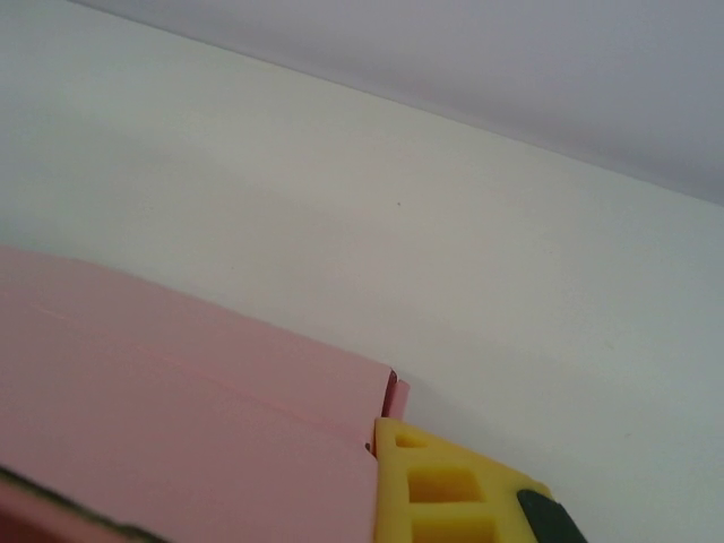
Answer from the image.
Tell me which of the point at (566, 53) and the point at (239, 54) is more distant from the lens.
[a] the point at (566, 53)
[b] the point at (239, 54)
[b]
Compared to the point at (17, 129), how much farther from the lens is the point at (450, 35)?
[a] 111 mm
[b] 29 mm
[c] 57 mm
[a]
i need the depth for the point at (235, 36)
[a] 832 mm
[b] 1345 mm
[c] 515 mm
[c]
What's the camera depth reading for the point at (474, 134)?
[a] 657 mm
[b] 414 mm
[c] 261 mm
[b]
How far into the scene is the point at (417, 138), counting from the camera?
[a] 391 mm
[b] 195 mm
[a]
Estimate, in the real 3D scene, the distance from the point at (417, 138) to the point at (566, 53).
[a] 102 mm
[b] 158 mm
[b]
